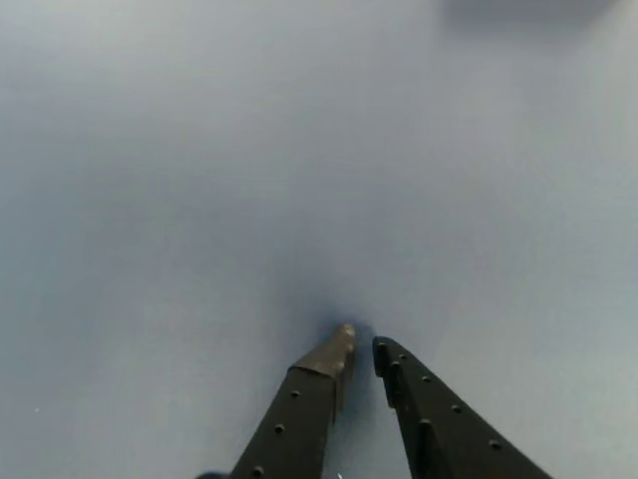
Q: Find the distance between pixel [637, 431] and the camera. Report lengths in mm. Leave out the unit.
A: 122
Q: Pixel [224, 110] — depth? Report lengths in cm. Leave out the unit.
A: 12.1
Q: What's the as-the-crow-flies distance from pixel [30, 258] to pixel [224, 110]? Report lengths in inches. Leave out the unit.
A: 3.4
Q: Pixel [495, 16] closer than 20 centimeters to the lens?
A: yes
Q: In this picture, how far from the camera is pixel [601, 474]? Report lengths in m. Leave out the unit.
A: 0.120
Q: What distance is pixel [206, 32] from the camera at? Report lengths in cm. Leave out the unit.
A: 12.4
